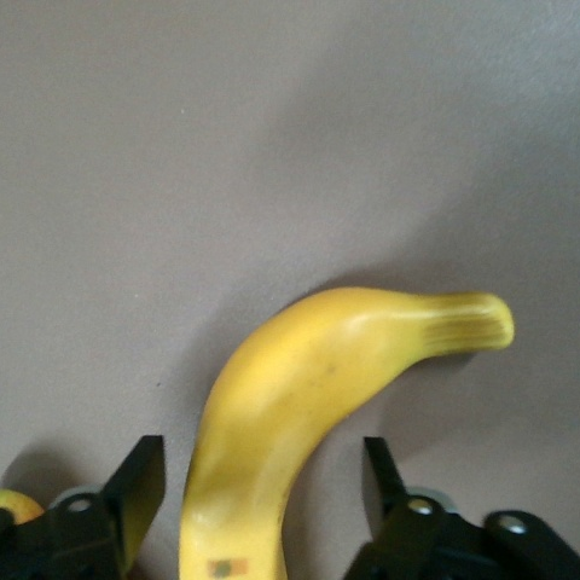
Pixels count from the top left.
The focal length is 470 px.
How far should the hand move laterally to line up with the banana seen at (299, 375)?

1.3 centimeters right

I'd like the distance from the camera to the banana seen at (299, 375).
Options: 7.9 centimeters | 36.7 centimeters | 13.2 centimeters | 22.0 centimeters

13.2 centimeters

wrist view, fingers at the banana seen at (299, 375), up or down?
Options: down | up

up

